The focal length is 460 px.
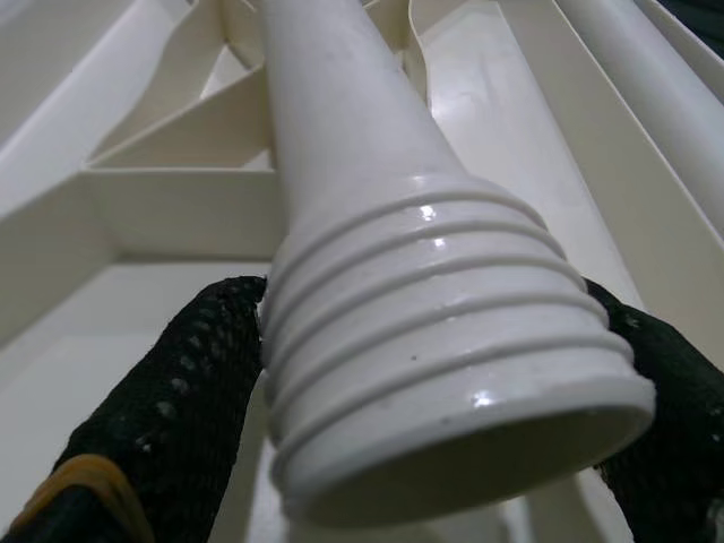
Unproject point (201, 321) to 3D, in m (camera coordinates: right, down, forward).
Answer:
(-0.026, 0.009, 0.073)

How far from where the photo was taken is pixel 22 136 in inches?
7.23

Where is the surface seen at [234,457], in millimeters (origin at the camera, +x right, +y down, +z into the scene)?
(-22, 32, 76)

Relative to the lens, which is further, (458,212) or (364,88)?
(364,88)

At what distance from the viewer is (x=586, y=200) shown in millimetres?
165

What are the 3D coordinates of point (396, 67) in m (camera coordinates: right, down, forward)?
(0.007, -0.045, 0.106)

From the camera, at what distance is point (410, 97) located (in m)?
0.097

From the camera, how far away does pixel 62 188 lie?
0.436 feet

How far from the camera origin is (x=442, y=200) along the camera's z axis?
59mm

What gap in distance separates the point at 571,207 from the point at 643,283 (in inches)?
1.50

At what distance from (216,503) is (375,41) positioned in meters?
0.103

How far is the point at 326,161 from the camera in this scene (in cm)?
8.4

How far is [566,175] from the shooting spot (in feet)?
0.570

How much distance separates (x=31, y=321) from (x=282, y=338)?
0.113m

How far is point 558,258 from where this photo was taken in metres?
0.063

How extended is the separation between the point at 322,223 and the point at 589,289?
48 mm

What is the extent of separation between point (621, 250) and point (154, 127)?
163 mm

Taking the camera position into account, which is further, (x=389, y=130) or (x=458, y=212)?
(x=389, y=130)

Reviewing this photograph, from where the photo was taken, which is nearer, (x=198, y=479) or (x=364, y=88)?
(x=198, y=479)

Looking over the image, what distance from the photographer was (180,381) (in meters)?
0.062
